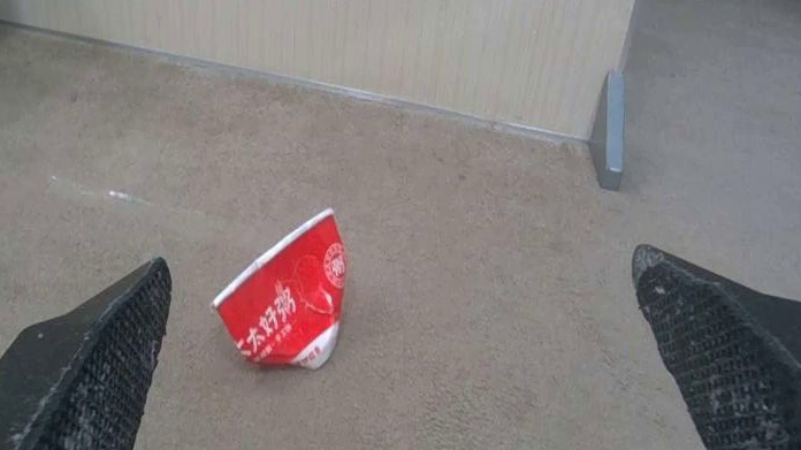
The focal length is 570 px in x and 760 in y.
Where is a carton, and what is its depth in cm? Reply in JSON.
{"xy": [289, 300], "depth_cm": 58.2}
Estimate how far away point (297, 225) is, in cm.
76.9
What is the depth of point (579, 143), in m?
1.032
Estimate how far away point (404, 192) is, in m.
0.841
